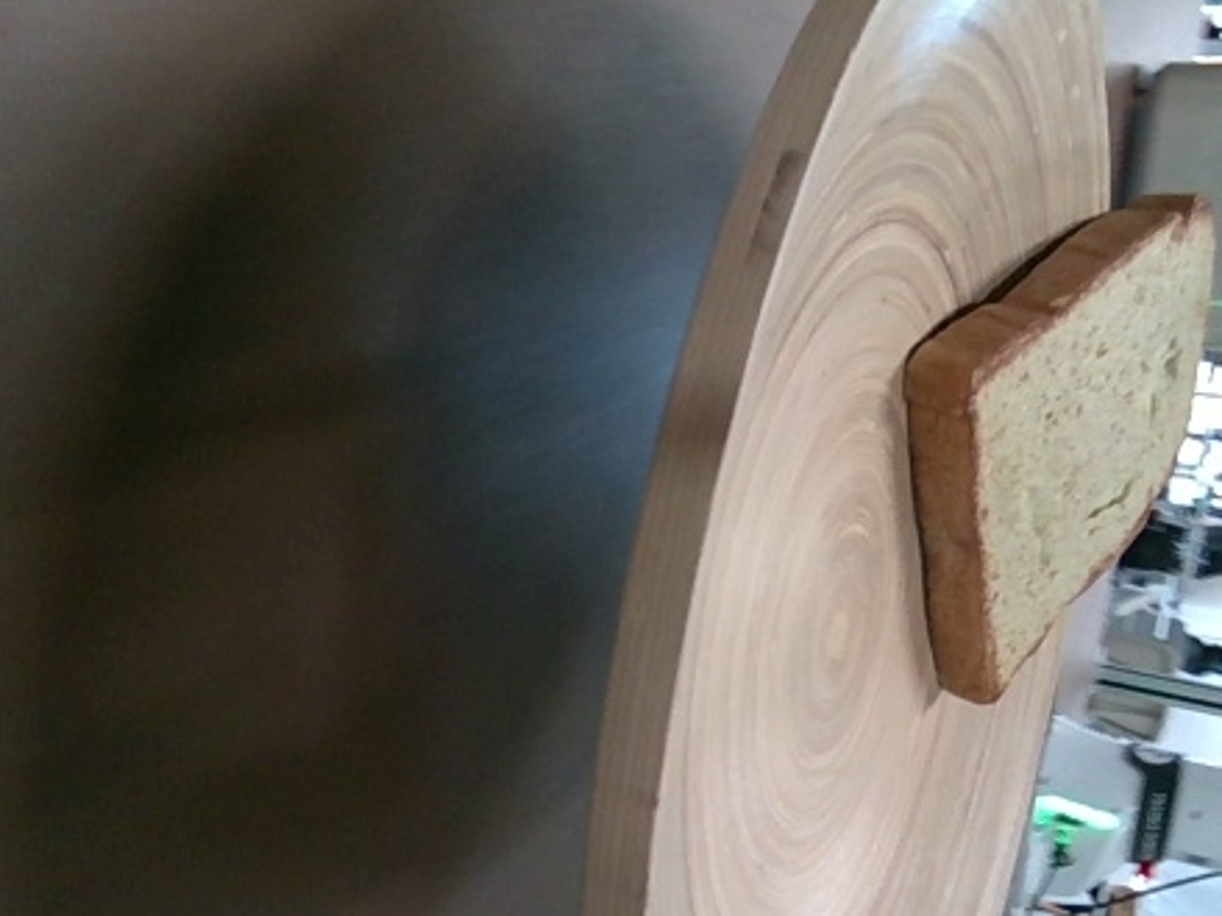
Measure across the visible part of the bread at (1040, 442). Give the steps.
Physical size: about 11.5 cm
Opposite edges: (1007, 688), (1070, 233)
Apparent size = sqrt((1070 - 1007)^2 + (688 - 233)^2) = 459 px
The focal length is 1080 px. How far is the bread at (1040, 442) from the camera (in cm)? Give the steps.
Distance = focal length * physical size / apparent size = 1080 * 11.5 / 459 = 27.1 cm
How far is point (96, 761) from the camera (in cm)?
14.2
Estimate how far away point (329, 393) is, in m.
0.168
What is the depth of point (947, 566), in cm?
25.0
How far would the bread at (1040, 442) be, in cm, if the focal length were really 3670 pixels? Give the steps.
Distance = focal length * physical size / apparent size = 3670 * 11.5 / 459 = 91.9 cm
